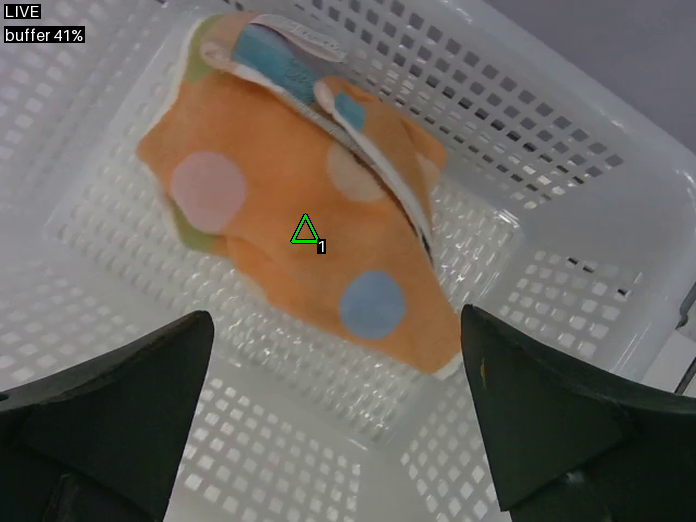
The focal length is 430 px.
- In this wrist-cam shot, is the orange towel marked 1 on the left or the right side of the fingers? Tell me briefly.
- The orange towel marked 1? left.
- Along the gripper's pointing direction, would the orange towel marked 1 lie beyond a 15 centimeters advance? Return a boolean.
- false
